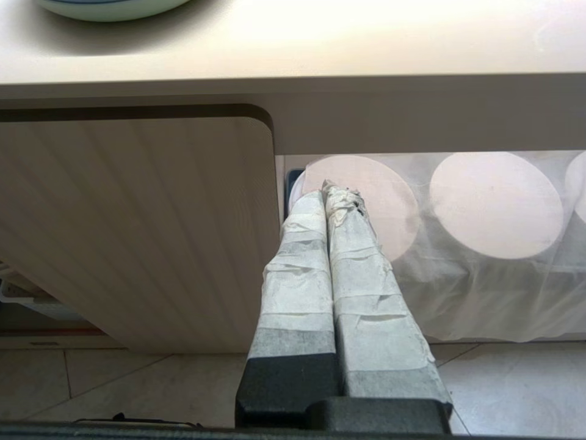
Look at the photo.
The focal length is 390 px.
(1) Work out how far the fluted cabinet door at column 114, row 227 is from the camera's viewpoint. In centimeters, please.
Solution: The camera is 46.4 cm from the fluted cabinet door at column 114, row 227.
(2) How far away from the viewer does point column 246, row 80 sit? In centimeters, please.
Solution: Estimated at 28.7 cm.
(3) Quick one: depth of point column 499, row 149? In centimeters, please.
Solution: That's 37.7 cm.
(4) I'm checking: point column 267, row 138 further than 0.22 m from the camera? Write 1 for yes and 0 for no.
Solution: 1
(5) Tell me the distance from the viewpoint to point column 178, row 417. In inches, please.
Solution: Looks like 38.5 in.
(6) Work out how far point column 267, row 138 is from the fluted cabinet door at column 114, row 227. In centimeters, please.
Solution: Looks like 24.1 cm.
